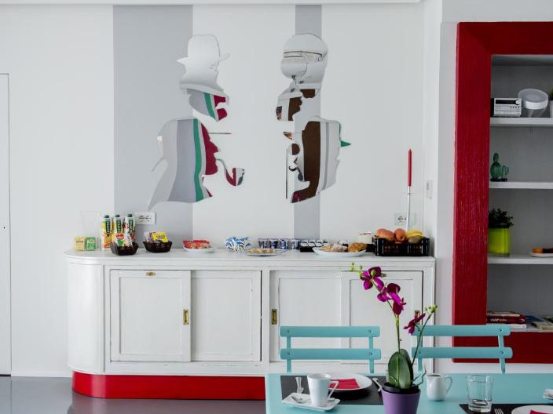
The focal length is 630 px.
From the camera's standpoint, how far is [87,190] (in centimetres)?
479

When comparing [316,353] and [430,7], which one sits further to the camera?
[430,7]

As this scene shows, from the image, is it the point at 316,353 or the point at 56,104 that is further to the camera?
the point at 56,104

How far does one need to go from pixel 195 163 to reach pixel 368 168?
4.30ft

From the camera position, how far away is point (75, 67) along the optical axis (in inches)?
187

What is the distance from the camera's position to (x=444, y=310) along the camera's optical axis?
4.35 metres

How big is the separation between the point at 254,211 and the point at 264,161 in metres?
0.39

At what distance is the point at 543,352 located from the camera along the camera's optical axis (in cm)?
429

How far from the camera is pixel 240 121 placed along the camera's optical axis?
4.79 m

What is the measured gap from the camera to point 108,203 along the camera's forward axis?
4.80 meters

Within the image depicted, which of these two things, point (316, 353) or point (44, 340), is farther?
point (44, 340)

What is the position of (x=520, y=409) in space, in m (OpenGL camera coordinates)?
(0.86, -0.71, -2.26)

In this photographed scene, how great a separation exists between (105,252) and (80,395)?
1.03 metres

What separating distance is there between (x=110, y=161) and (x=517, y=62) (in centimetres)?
306

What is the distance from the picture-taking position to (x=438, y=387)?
2354mm

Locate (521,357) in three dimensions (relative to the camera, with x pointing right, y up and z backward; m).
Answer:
(1.64, -1.01, -4.30)

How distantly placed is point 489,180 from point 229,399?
234 cm

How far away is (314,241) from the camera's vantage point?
473 centimetres

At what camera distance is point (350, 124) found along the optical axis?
4.81 m

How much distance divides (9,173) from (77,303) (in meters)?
1.19

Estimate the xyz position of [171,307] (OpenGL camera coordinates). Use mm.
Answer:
(-728, -700, -4339)
